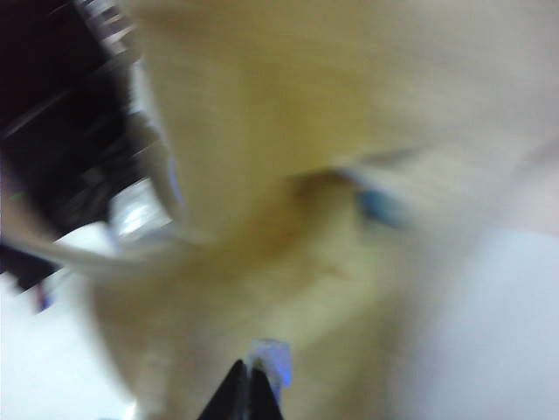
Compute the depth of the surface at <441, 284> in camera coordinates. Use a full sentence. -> The surface at <441, 284> is at a depth of 28.2 cm.
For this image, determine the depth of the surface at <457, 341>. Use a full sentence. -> In this image, the depth of the surface at <457, 341> is roughly 26.1 cm.
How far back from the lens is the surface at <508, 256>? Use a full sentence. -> From the viewpoint of this photo, the surface at <508, 256> is 28.8 cm away.
